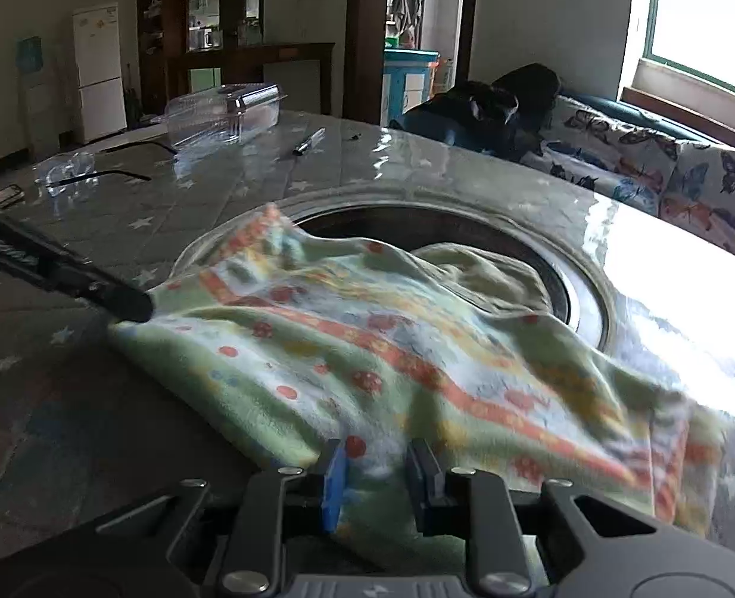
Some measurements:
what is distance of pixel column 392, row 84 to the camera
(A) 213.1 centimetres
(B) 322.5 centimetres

B

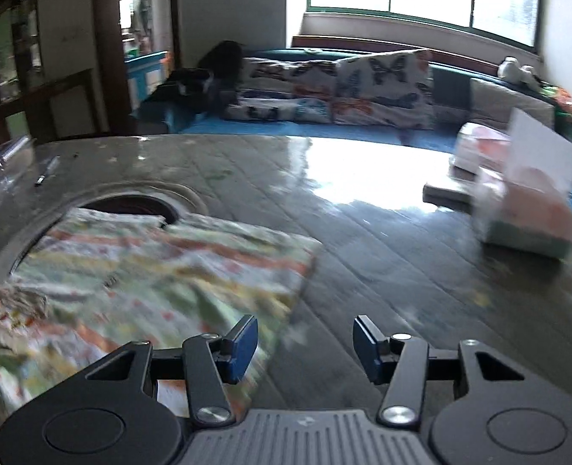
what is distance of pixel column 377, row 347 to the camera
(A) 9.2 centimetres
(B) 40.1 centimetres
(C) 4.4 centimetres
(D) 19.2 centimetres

A

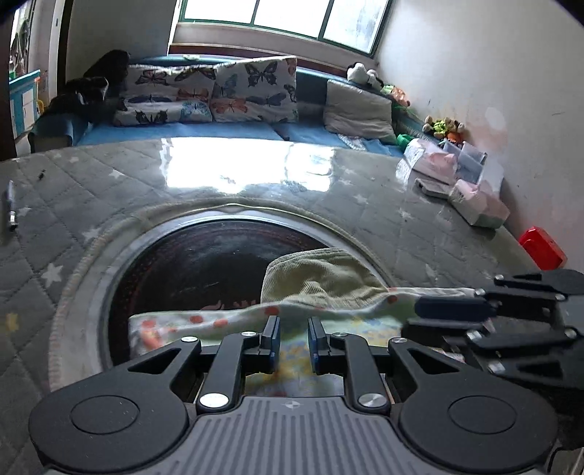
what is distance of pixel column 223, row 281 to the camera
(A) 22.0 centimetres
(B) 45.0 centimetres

A

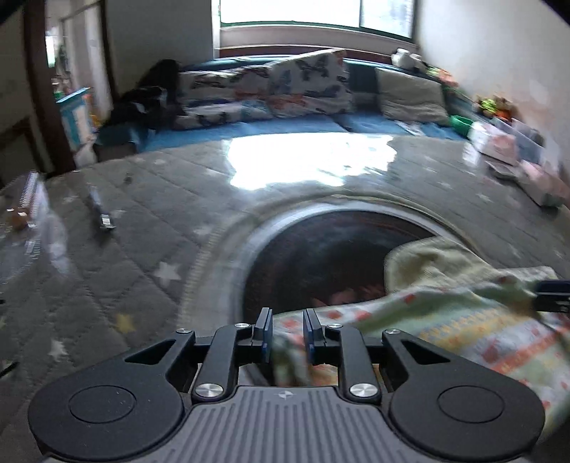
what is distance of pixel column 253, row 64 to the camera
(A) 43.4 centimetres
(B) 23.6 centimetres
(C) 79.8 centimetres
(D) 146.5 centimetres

D

